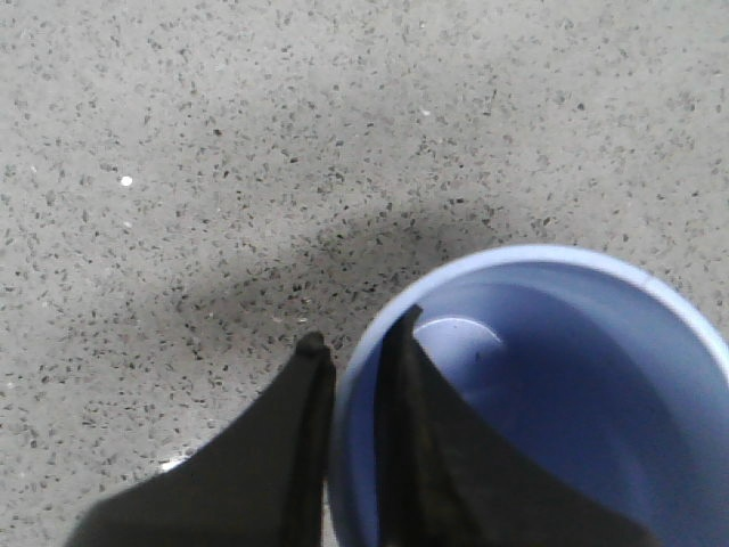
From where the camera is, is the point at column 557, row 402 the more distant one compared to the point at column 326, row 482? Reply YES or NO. YES
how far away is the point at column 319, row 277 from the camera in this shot 8.1 in
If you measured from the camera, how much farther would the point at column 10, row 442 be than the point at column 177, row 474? 5.1 in
